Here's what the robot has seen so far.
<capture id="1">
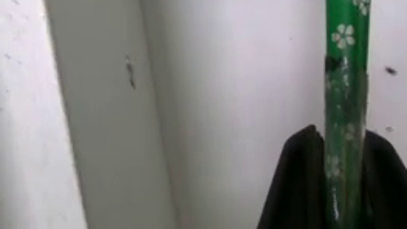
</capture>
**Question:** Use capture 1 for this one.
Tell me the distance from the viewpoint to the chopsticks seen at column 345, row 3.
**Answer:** 0.095 m.

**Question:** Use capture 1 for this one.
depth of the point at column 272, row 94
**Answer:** 0.225 m.

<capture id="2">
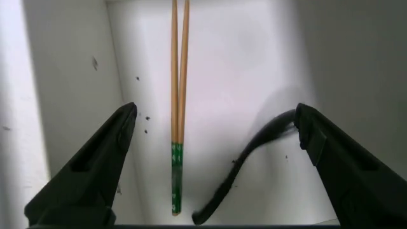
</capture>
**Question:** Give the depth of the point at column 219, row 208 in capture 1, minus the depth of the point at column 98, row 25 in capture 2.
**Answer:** 0.042 m.

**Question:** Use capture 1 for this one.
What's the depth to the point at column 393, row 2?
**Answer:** 0.218 m.

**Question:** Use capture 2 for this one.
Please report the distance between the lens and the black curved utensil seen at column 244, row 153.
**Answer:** 0.226 m.

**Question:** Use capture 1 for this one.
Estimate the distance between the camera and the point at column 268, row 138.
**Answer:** 0.226 m.

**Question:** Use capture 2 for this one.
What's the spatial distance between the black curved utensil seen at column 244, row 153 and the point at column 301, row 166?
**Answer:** 0.064 m.

